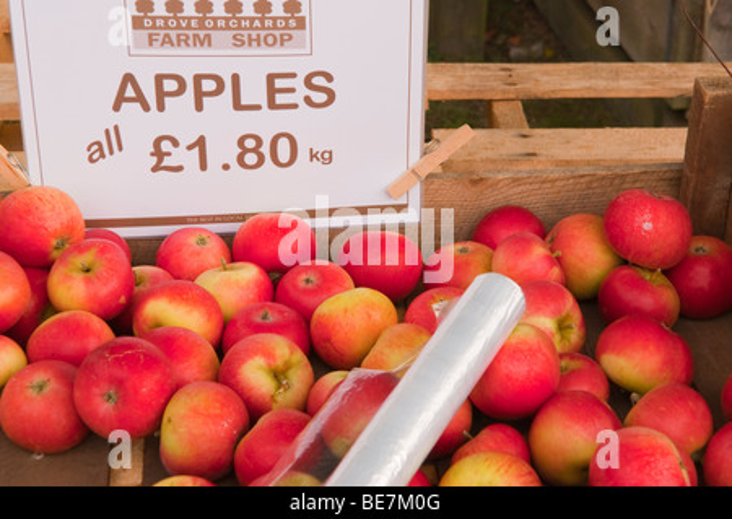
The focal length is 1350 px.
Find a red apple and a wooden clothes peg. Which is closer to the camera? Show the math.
Red apple: pixel (124, 388), depth ≈ 77.8 cm
Wooden clothes peg: pixel (430, 161), depth ≈ 97.6 cm
Compare the depths: 77.8 < 97.6
Closer to the camera: red apple
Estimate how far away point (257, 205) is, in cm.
98.1
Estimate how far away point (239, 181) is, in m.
0.973
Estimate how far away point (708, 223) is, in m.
1.000
